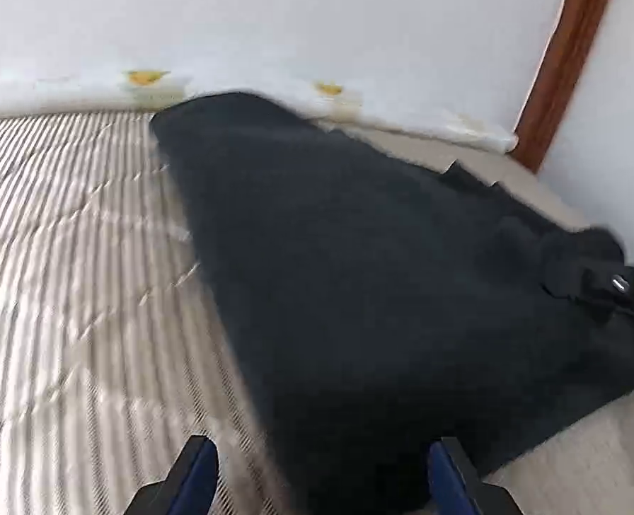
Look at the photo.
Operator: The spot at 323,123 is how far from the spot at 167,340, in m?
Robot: About 0.42 m, straight-line.
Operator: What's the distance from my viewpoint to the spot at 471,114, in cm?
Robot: Close to 70 cm.
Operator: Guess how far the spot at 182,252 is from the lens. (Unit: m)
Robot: About 0.26 m from the camera.
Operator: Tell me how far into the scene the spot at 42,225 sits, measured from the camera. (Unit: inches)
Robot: Close to 10 in.
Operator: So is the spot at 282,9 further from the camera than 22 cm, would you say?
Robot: yes
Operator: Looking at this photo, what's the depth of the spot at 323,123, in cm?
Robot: The depth is 54 cm.
